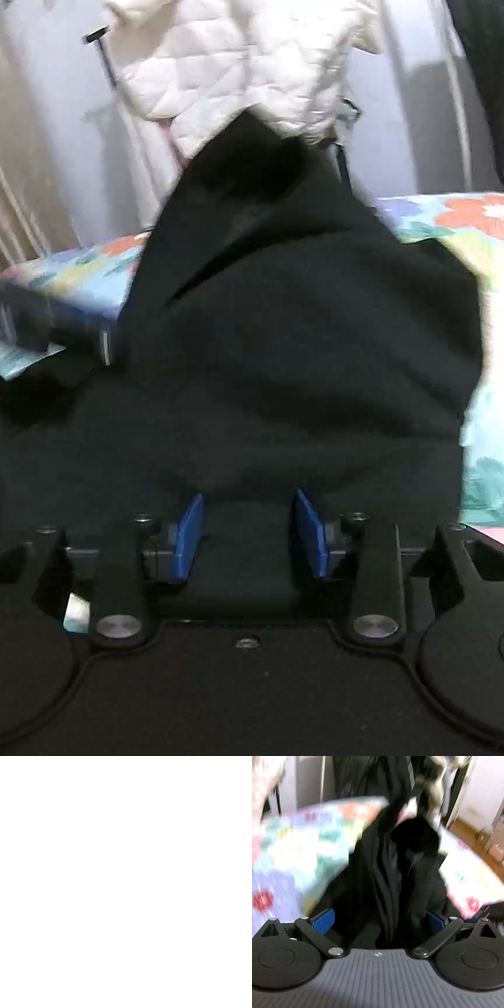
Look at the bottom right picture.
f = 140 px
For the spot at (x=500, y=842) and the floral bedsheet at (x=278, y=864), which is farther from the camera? the spot at (x=500, y=842)
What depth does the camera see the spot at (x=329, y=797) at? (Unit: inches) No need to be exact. 27 in
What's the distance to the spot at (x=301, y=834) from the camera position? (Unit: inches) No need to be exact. 13 in
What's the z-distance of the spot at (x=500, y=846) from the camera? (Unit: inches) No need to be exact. 70 in
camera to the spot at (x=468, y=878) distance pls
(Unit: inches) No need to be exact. 14 in
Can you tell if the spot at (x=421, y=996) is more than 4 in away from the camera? no
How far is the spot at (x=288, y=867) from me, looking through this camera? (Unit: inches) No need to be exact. 10 in
